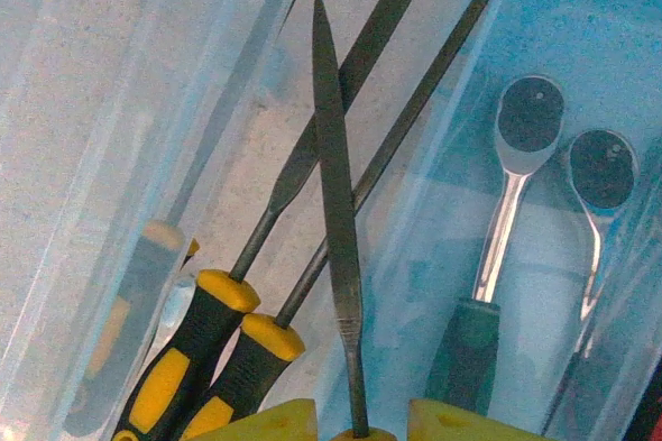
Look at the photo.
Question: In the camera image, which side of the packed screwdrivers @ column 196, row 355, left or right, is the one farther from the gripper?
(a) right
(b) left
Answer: b

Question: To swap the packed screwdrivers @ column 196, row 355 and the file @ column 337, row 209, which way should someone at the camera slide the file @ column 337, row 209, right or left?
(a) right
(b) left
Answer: b

